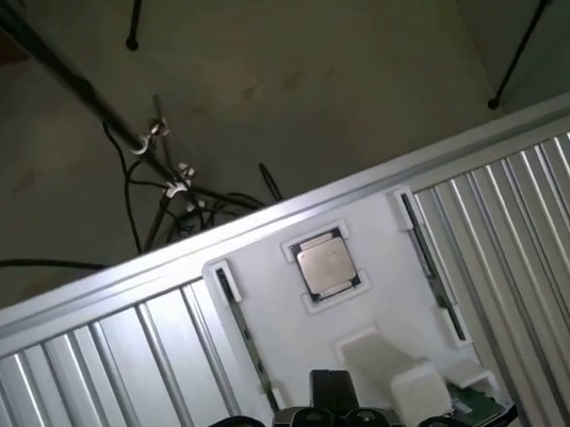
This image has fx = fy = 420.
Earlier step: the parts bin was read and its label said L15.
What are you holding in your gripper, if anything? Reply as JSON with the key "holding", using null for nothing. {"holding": null}
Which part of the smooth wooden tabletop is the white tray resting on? The tabletop is ribbed metal, not smooth wood.
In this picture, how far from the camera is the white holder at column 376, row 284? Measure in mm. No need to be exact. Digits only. 362
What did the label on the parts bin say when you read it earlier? The parts bin's label said L15.
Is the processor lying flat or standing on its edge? Lying flat
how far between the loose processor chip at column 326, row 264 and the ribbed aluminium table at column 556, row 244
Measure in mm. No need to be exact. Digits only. 234
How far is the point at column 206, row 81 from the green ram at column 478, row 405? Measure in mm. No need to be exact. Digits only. 1166
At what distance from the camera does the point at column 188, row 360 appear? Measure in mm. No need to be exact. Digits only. 350
